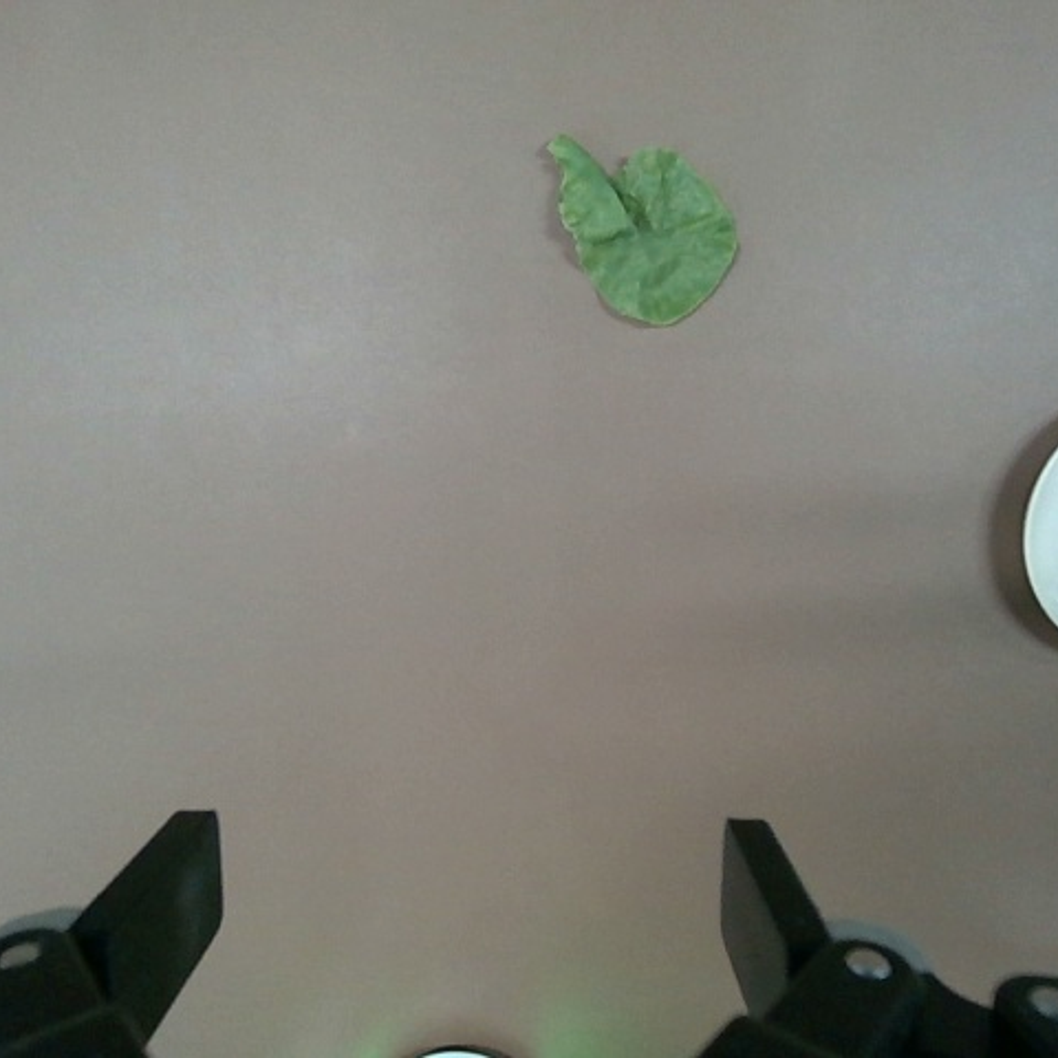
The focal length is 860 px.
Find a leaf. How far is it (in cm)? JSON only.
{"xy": [655, 232], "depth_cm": 59.1}
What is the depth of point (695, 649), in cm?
64.4
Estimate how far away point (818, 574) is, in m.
0.63
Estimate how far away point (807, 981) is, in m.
0.10
